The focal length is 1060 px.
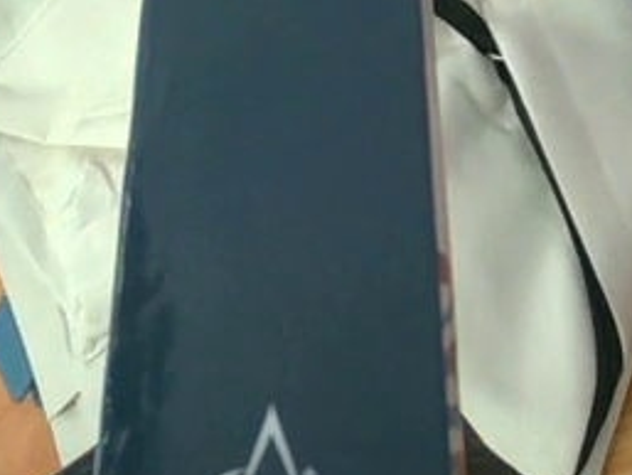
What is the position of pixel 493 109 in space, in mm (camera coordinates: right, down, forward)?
(62, -44, 371)

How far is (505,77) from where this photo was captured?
0.369 metres

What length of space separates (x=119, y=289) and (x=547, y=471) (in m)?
0.274

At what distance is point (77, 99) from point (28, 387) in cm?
19.6

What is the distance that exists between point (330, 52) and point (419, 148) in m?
0.013

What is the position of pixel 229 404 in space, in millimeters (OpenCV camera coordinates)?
(-6, 12, 76)

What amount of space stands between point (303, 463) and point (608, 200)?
28.3cm

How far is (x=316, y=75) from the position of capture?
3.62 inches

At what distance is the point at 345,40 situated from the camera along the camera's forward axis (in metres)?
0.094

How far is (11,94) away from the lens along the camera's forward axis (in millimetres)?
552

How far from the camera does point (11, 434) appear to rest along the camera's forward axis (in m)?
0.663

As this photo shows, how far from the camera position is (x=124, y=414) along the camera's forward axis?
0.076 m

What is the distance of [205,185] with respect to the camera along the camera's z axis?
0.086 meters

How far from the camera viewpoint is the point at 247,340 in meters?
0.079

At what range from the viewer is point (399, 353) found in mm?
77

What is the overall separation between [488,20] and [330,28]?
11.52 inches

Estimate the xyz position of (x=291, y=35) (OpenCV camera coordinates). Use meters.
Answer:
(-0.002, -0.018, 0.094)

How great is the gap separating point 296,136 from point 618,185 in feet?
0.887
